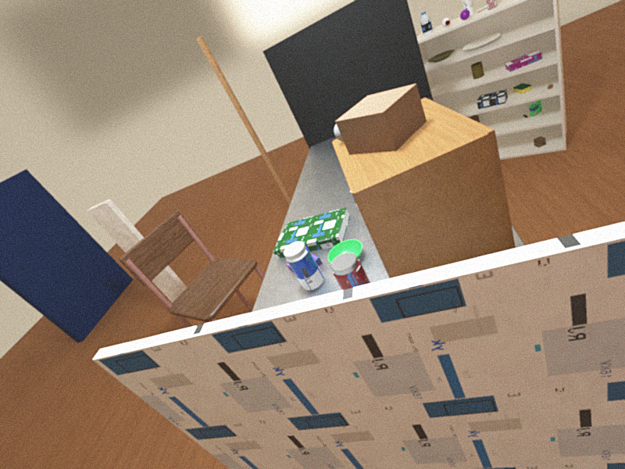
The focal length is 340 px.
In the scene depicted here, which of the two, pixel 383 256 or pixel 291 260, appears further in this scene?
pixel 291 260

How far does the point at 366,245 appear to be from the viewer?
0.982 m

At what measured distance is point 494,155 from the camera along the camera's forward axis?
2.007 ft

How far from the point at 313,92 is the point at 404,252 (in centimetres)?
140.8

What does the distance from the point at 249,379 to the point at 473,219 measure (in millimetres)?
514

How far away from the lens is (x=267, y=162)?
98.73 inches

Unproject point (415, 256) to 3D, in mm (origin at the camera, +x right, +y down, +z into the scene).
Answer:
(218, 47, 710)

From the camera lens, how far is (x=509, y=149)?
8.194 feet

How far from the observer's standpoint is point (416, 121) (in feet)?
2.390

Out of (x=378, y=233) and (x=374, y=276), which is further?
(x=374, y=276)

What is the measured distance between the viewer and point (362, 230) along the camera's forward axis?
105.1 centimetres

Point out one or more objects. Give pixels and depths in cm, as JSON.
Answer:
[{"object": "book", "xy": [315, 231], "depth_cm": 110.6}, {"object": "jar", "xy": [349, 271], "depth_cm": 75.4}, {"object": "box", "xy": [382, 121], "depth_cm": 67.2}]

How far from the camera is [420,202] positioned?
64.5cm

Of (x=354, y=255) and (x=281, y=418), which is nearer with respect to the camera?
(x=281, y=418)

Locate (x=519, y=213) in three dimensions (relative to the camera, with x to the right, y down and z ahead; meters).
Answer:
(1.202, -0.120, 1.949)

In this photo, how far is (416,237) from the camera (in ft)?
2.247

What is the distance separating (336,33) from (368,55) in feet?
0.633

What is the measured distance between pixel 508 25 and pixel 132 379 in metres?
2.776
